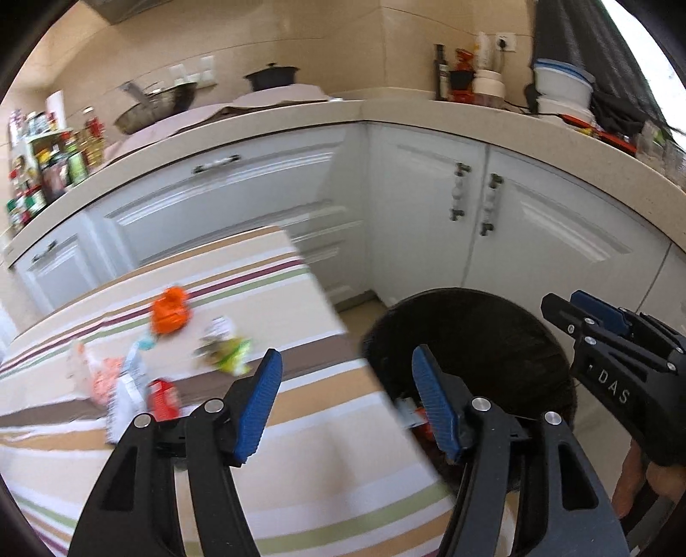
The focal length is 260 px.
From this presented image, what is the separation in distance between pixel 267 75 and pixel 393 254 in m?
0.738

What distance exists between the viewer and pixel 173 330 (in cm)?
21.3

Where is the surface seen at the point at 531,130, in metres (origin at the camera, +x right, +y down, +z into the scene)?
(0.254, -0.217, 0.246)

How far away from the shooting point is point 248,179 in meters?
0.591

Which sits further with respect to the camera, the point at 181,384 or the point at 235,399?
the point at 181,384

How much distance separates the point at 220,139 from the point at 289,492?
2.120 feet

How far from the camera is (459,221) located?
0.490m

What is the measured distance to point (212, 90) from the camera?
0.757m

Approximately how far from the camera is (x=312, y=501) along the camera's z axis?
4.46 inches

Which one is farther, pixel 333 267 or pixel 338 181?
pixel 333 267

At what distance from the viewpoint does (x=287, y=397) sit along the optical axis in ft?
0.561

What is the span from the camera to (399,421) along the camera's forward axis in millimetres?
154

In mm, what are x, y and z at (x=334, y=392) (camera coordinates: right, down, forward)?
(-8, 73, 173)

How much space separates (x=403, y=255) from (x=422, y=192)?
8.46 inches

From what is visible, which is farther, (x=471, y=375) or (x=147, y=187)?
(x=147, y=187)

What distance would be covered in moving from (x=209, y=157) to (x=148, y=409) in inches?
22.39

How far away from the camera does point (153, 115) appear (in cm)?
48.7

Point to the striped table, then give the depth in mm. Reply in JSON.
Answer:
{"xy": [300, 429], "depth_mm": 152}

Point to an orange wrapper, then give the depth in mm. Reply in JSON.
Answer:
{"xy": [169, 311], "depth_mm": 208}
